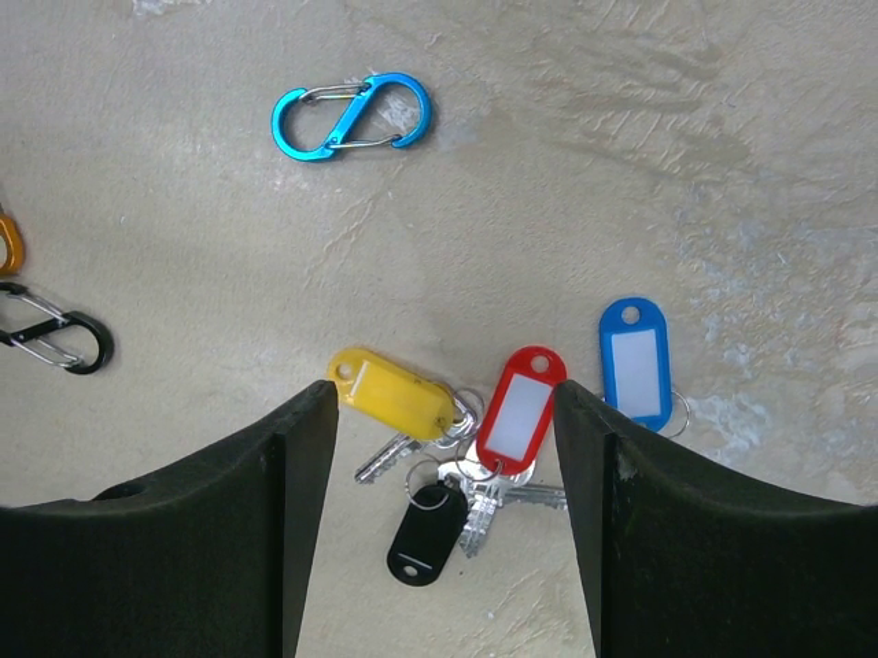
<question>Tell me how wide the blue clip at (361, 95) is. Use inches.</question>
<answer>0.8 in</answer>
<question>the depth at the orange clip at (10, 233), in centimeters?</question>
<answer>19.1 cm</answer>
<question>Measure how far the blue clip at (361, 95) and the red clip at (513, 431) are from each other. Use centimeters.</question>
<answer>12.2 cm</answer>
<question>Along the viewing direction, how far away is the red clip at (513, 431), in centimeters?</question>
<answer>19.1 cm</answer>
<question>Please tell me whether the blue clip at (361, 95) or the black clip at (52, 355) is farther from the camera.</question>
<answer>the black clip</answer>
